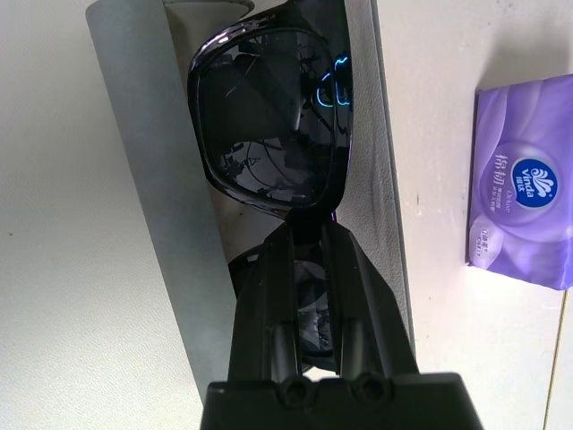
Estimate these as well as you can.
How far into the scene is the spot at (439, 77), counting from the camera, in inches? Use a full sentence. In camera coordinates, the spot at (439, 77) has a depth of 8.2 inches.
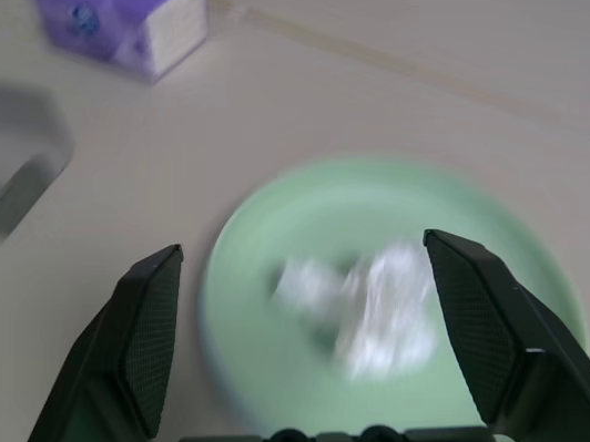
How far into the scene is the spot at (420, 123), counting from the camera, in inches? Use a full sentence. In camera coordinates, the spot at (420, 123) has a depth of 15.4 inches.
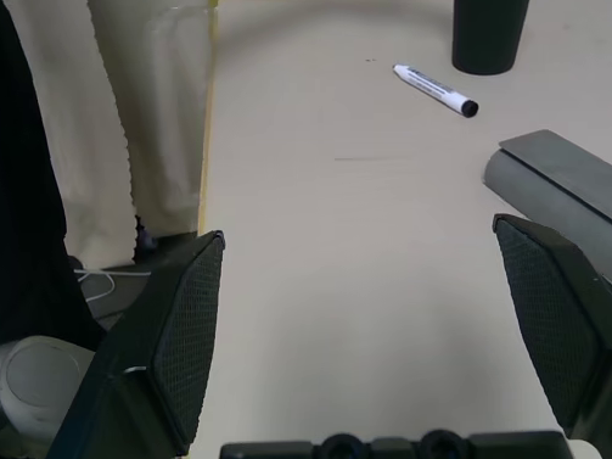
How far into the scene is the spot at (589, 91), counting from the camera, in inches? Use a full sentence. In camera coordinates, the spot at (589, 91) has a depth of 16.2 inches.
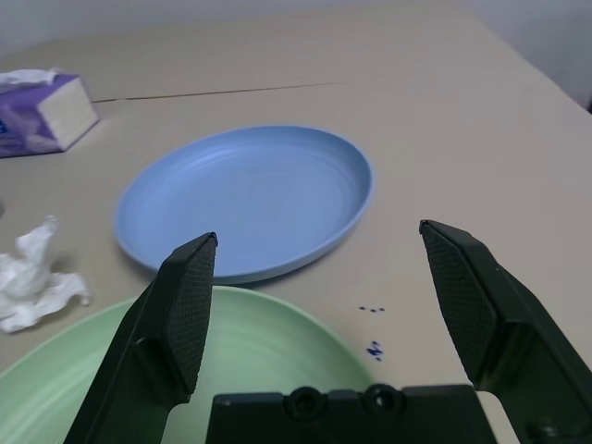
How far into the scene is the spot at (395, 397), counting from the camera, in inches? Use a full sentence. In camera coordinates, the spot at (395, 397) has a depth of 2.4 inches.
